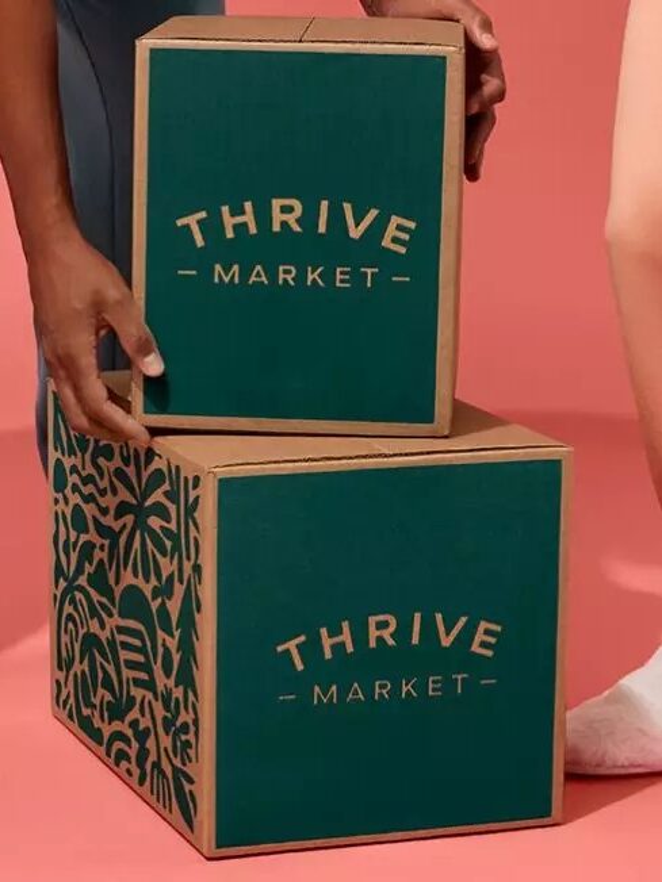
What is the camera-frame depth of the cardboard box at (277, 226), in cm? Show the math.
Edge pixels: (298, 18), (298, 432)
Real span across the view ≈ 32.2 cm
Span in pixels = 432 - 18 = 414 px
Focal length ≈ 2400 px
Distance from the camera = focal length · real span / span in pixels = 2400 · 32.2 / 414 = 186.7 cm
